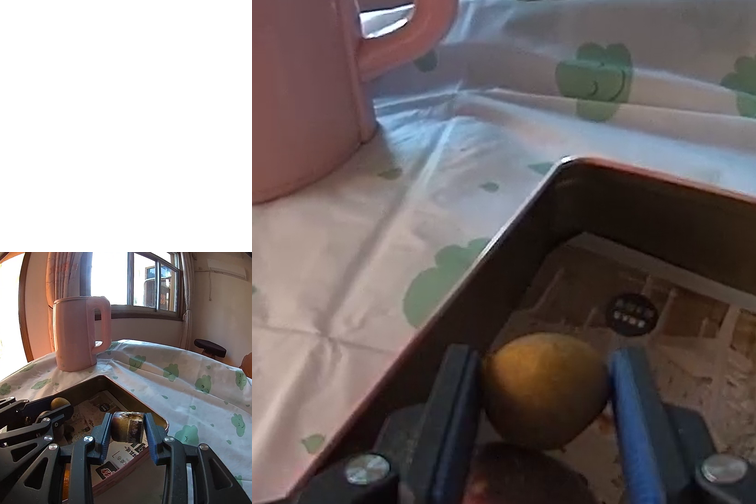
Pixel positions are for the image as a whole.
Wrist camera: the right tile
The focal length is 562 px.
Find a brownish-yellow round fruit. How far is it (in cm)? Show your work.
Position in the image: (547, 389)
Endpoints: (546, 331), (546, 451)
Size in pixels = 451 − 331 = 120 px
Real size ≈ 2.4 cm
Distance = focal length × real size / size in pixels = 562 × 2.4 / 120 = 11.2 cm
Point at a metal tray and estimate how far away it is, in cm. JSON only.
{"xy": [652, 196], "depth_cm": 19.1}
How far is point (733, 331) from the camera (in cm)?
18.7
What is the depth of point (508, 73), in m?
0.320
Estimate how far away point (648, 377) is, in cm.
10.4
